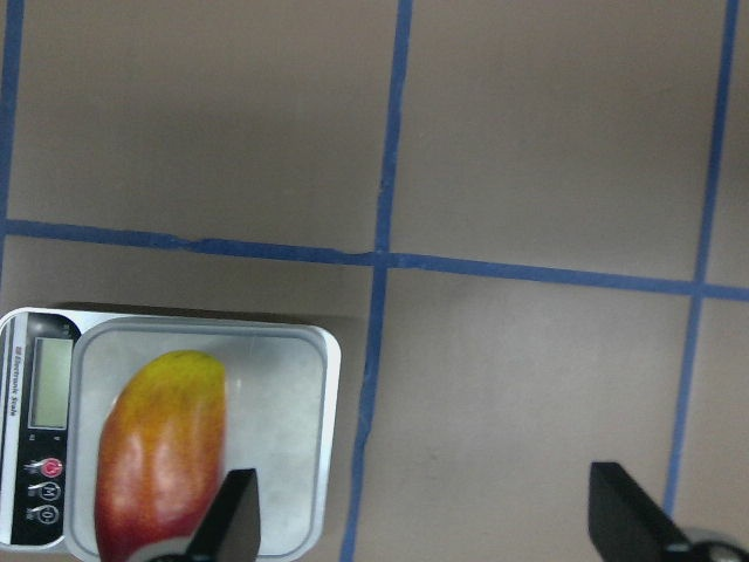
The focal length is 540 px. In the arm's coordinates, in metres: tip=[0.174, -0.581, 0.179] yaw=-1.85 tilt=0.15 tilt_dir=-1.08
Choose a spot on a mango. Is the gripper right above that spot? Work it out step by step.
Mango: at (159, 473)
Where the gripper would land: (366, 364)
Error right in the picture ≈ -0.115 m
Error up in the picture ≈ -0.041 m
Picture right, in the arm's axes = (cos(yaw), sin(yaw)) = (cos(-1.85), sin(-1.85)) = (-0.276, -0.961)
Picture up, in the arm's axes = (-sin(yaw), cos(yaw)) = (0.961, -0.276)
Move = error right × picture right + error up × picture up = -0.115 × (-0.276, -0.961) + (-0.041) × (0.961, -0.276) = (-0.008, 0.122) m
Target = tip + move = (0.174, -0.581) + (-0.008, 0.122) = (0.166, -0.459) m
Distance to move = √((-0.008)² + 0.122²) = 0.122 m
Lined up (within 0.02 m)? 0.122 ≥ 0.02, so no
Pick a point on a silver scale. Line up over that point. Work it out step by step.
Silver scale: at (68, 360)
Where the gripper would land: (366, 364)
Error right in the picture ≈ -0.182 m
Error up in the picture ≈ 0.013 m
Picture right, in the arm's axes = (cos(yaw), sin(yaw)) = (cos(-1.85), sin(-1.85)) = (-0.276, -0.961)
Picture up, in the arm's axes = (-sin(yaw), cos(yaw)) = (0.961, -0.276)
Move = error right × picture right + error up × picture up = -0.182 × (-0.276, -0.961) + 0.013 × (0.961, -0.276) = (0.063, 0.171) m
Target = tip + move = (0.174, -0.581) + (0.063, 0.171) = (0.237, -0.410) m
Distance to move = √(0.063² + 0.171²) = 0.182 m
Lined up before moving (within 0.02 m)? 0.182 ≥ 0.02, so no
